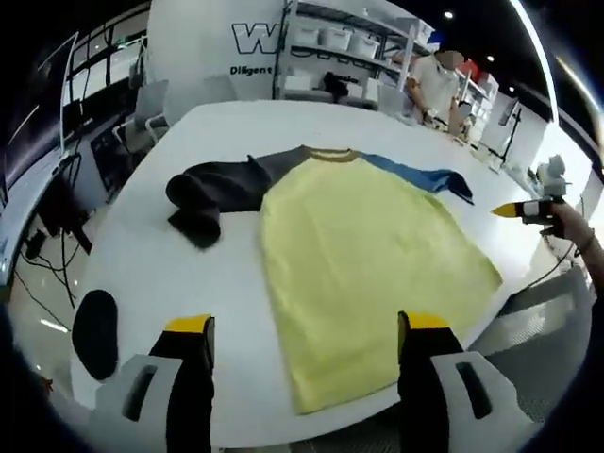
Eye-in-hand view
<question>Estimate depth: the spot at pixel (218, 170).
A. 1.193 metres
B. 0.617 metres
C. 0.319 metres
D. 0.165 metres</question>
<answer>C.</answer>
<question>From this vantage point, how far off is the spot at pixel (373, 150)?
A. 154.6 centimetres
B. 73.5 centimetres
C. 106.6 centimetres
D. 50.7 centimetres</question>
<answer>D.</answer>
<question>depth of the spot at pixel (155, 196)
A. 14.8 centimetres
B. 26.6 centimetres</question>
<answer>B.</answer>
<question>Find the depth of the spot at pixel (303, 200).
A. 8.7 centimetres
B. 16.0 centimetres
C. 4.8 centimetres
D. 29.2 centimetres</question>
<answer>D.</answer>
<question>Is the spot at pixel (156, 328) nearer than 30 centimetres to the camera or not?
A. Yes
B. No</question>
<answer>A.</answer>
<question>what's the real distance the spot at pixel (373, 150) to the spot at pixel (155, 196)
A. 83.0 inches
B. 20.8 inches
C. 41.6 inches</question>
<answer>B.</answer>
